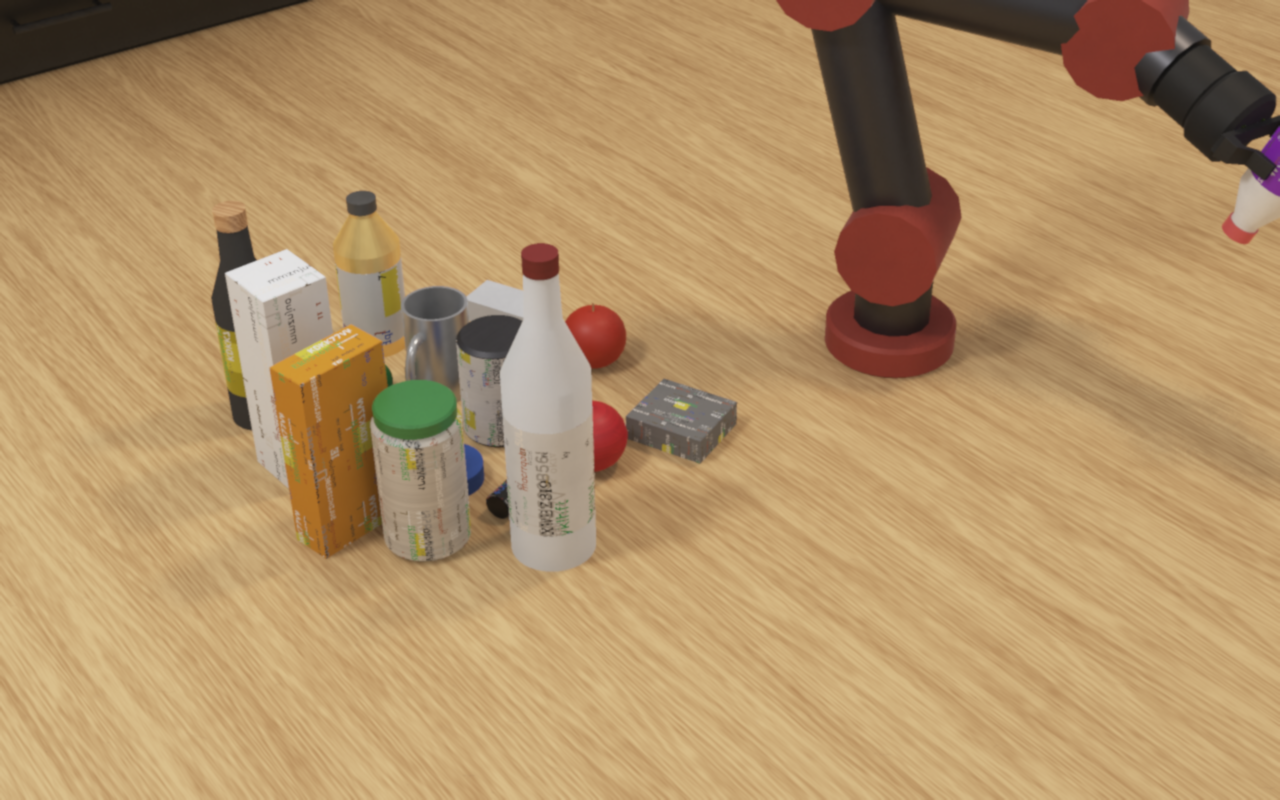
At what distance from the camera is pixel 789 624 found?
142.4 centimetres

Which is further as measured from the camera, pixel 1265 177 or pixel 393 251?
pixel 393 251

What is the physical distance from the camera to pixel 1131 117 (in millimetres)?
2212

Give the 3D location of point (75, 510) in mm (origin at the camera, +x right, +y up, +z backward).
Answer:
(-521, -102, -1557)

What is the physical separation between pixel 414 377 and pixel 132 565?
318mm

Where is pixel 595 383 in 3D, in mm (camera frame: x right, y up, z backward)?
(-45, 17, -1720)

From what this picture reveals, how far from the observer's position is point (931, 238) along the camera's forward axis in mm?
1634

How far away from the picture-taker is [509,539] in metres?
1.52

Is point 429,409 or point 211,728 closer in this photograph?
point 211,728

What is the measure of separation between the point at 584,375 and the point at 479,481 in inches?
9.15

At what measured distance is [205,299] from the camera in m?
1.86

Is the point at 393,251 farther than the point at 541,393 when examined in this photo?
Yes

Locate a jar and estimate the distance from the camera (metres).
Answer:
(421,470), 1.429 metres

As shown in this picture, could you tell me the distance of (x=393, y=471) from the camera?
143.4 centimetres

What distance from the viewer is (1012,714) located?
52.65 inches

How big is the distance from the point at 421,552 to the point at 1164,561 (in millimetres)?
654

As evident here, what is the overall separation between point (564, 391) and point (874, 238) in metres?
0.42

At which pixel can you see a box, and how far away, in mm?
(331, 437), 1442 mm

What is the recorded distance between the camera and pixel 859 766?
4.245ft
